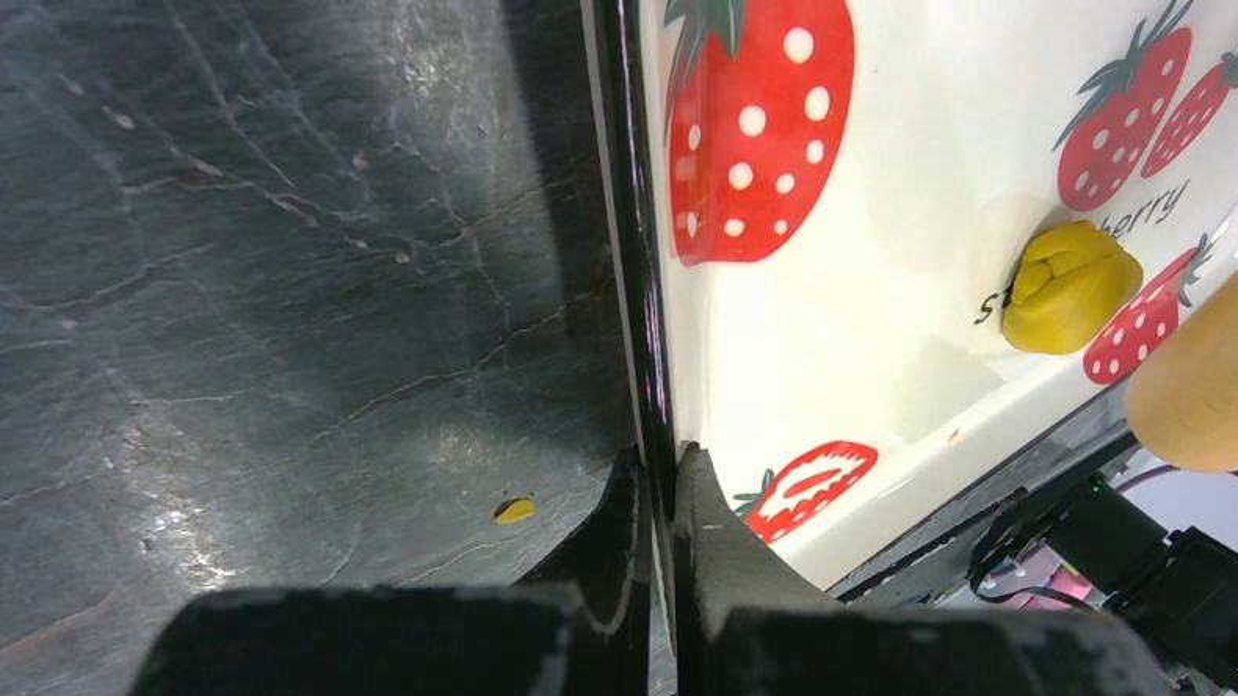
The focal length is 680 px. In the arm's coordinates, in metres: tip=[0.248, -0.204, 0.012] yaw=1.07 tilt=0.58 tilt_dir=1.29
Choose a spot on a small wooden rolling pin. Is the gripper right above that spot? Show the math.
Small wooden rolling pin: at (1229, 387)
Going straight down, the gripper lands at: (650, 442)
Error right in the picture ≈ 0.122 m
Error up in the picture ≈ 0.004 m
Picture right, in the arm's axes = (cos(yaw), sin(yaw)) = (cos(1.07), sin(1.07)) = (0.480, 0.877)
Picture up, in the arm's axes = (-sin(yaw), cos(yaw)) = (-0.877, 0.480)
Move = error right · picture right + error up · picture up = 0.122 · (0.480, 0.877) + 0.004 · (-0.877, 0.480) = (0.055, 0.109) m
New position = tip + move = (0.248, -0.204) + (0.055, 0.109) = (0.303, -0.095) m
Length of the move = √(0.055² + 0.109²) = 0.122 m
Lined up (within 0.02 m)? 0.122 ≥ 0.02, so no
